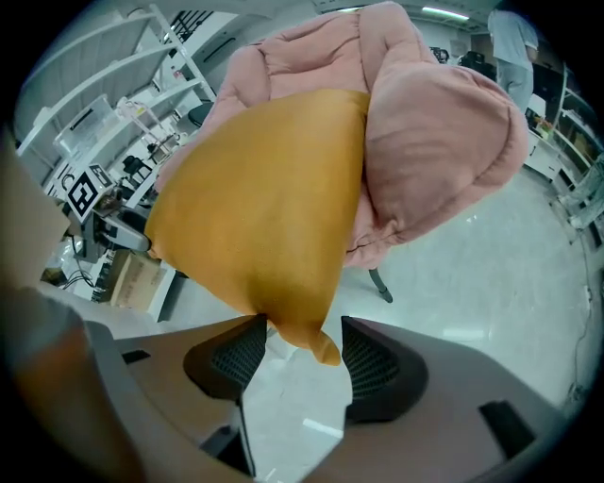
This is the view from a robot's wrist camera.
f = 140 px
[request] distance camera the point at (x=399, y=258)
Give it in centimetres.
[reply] 57.4cm, roughly.
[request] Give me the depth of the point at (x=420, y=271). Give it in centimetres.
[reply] Close to 52.8cm.
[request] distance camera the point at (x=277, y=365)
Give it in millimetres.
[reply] It's 452mm away.
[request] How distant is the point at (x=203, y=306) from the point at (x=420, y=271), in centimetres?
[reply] Estimated: 125.0cm.
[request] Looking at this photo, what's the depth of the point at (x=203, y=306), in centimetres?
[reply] 79.4cm, roughly.
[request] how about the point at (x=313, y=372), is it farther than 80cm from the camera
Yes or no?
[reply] no
